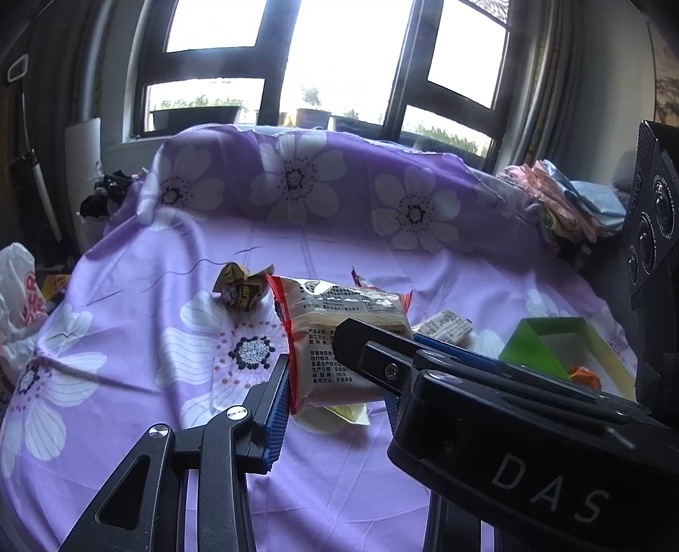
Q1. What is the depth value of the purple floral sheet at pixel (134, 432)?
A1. 158 millimetres

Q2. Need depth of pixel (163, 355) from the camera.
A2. 225 millimetres

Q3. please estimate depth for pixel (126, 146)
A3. 800 millimetres

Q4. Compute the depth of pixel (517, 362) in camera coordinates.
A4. 284 millimetres

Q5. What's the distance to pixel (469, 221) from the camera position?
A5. 628 millimetres

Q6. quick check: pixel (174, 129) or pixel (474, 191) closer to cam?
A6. pixel (474, 191)

